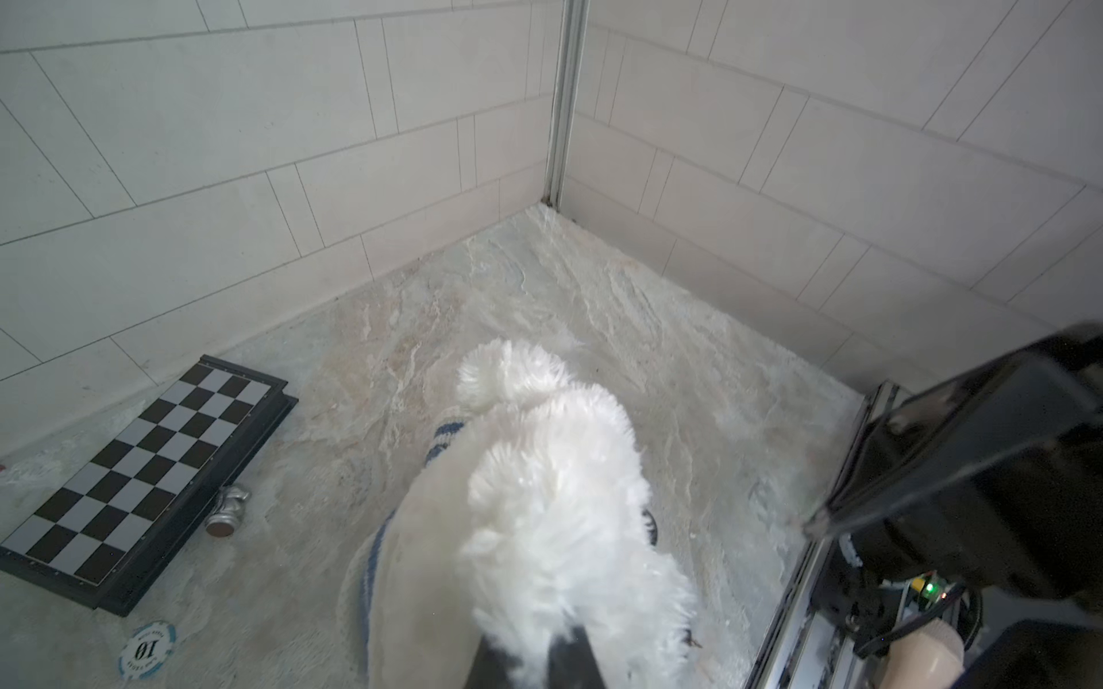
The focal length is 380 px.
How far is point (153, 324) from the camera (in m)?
0.492
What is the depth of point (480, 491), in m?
0.083
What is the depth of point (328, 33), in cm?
46.9
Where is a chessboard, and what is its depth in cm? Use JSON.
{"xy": [93, 546], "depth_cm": 35.9}
